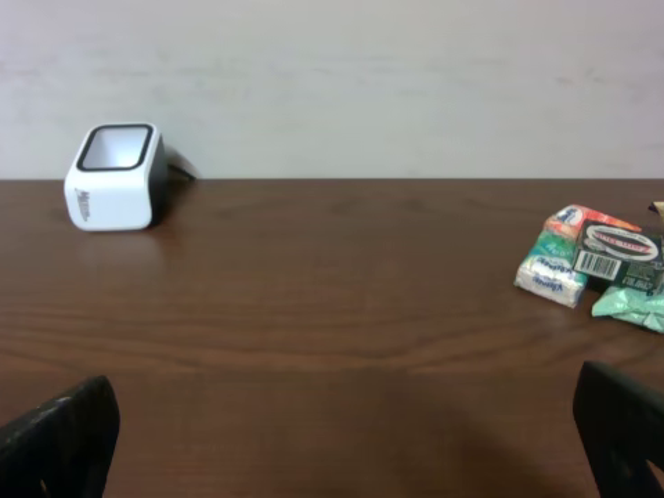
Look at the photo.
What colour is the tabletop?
Dark brown
the depth at the pale wall seen at (x=423, y=69) in inches?
21 inches
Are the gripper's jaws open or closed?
The gripper's jaws are wide open.
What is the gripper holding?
The gripper isn't holding anything.
